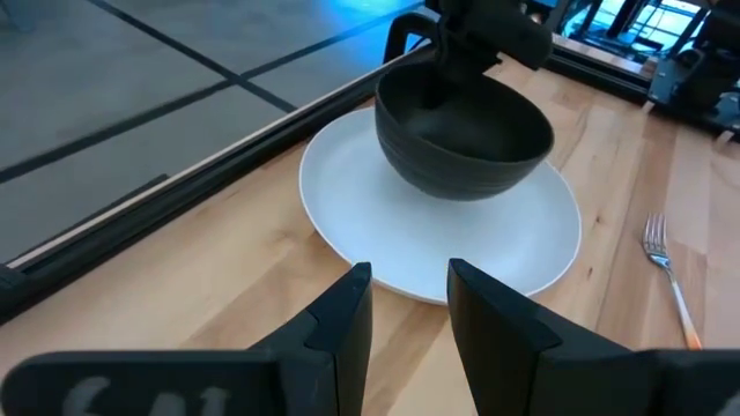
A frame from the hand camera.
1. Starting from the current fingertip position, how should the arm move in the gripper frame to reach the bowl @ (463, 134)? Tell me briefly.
The bowl @ (463, 134) is 7.2 centimetres right, 0.5 centimetres up and 25.5 centimetres forward.
